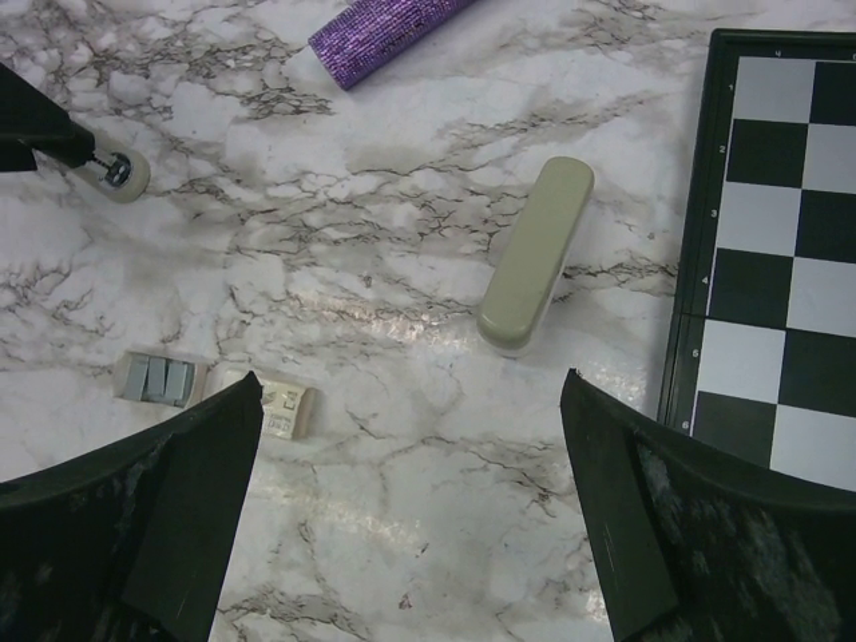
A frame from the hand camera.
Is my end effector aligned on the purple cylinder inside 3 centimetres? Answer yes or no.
yes
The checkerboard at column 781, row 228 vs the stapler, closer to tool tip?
stapler
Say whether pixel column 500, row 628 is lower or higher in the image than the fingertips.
lower
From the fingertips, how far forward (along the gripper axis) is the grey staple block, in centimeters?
10.2
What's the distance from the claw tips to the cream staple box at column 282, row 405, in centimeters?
17.3
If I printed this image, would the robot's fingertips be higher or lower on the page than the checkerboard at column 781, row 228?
lower
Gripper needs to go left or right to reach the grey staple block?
left
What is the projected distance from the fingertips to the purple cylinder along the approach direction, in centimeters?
25.7
